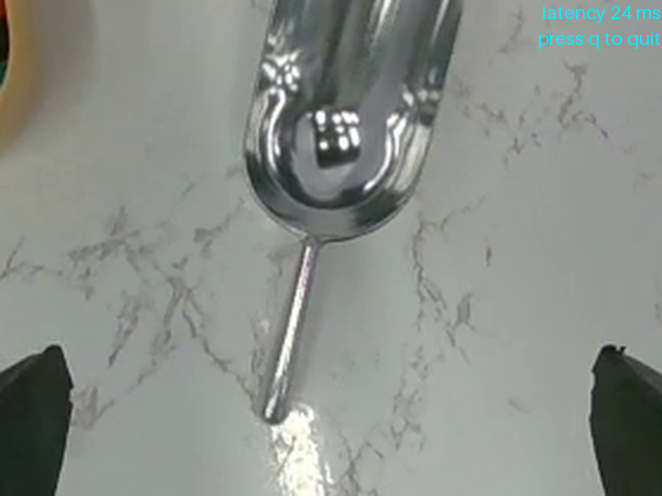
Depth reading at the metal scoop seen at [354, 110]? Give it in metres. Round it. 0.33
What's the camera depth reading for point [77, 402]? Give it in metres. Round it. 0.32
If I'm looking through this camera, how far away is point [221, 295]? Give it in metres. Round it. 0.33
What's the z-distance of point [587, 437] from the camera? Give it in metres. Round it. 0.34
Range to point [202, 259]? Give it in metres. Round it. 0.32
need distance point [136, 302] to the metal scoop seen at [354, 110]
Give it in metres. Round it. 0.10
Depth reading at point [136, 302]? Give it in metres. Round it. 0.32
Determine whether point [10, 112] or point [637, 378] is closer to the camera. point [637, 378]
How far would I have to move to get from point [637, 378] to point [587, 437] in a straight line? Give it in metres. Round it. 0.23
